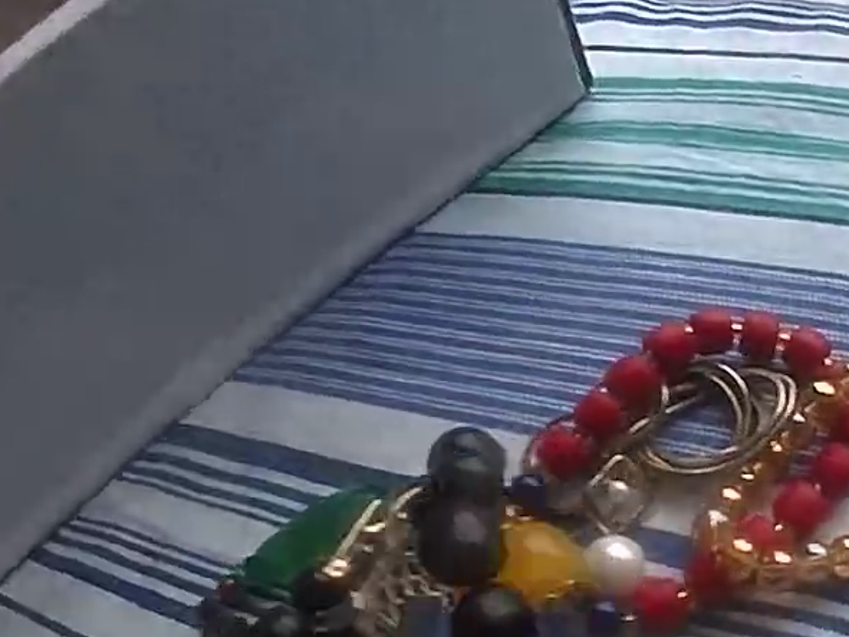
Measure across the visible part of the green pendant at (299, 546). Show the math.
Physical span ≈ 3.3 cm
Edges: (249, 588), (369, 489)
Span in pixels = √((369 − 249)² + (588 − 489)²) = 156 px
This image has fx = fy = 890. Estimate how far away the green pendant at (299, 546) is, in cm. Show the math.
Distance from the camera = focal length × physical span / span in pixels = 890 × 3.3 / 156 = 18.8 cm
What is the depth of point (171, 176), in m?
0.18
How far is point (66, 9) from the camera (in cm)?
15.3
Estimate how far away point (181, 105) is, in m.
0.17
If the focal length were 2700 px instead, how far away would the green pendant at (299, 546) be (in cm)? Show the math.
Distance from the camera = focal length × physical span / span in pixels = 2700 × 3.3 / 156 = 57.1 cm
